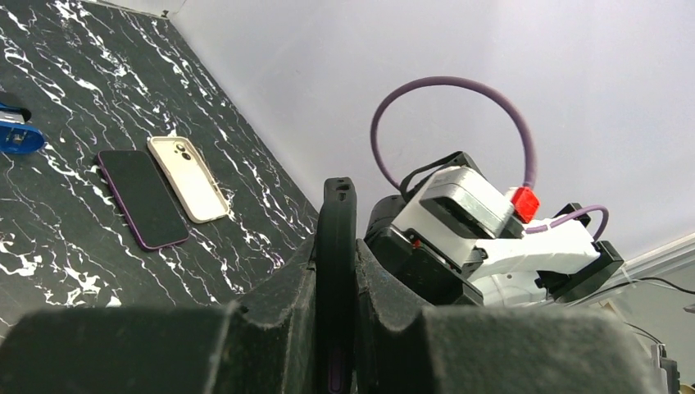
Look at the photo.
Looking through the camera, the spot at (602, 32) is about 24 in away.
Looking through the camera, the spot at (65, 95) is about 18 in away.
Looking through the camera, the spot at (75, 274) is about 14 in away.
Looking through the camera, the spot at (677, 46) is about 23 in away.
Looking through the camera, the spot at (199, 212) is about 21 in away.
